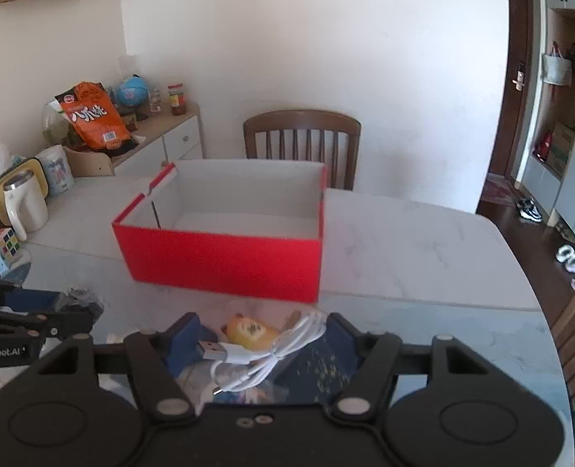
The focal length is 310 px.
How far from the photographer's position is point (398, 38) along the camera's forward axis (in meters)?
0.913

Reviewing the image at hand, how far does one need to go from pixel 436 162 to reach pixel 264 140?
72.6 centimetres

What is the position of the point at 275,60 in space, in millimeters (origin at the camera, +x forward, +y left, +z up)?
(1058, 36, 674)

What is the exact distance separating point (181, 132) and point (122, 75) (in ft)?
1.497

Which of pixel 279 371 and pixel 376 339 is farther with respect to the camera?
pixel 279 371

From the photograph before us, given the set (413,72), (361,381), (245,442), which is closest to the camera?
(245,442)

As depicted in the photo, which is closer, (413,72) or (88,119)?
(88,119)

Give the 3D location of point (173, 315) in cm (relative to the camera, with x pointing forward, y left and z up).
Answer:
(37.8, 15.0, -10.9)

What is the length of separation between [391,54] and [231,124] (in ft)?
2.370

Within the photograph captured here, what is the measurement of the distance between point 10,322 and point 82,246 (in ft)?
1.500

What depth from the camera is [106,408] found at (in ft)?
0.156

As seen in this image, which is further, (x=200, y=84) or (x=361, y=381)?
(x=200, y=84)

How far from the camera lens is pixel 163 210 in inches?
19.72

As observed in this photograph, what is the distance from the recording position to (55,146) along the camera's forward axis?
0.674 m

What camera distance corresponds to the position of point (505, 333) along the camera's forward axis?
338 mm

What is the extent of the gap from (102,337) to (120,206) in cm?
36.4

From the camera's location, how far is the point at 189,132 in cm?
118.6

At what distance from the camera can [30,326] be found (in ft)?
0.409

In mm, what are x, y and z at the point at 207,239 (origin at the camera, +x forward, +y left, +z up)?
(347, 92, -6)

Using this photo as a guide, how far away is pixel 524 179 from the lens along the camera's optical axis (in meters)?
2.282

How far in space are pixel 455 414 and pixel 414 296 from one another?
0.389 m

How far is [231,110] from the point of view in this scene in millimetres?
1214

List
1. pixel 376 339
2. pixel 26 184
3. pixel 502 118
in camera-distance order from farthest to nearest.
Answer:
pixel 502 118, pixel 26 184, pixel 376 339
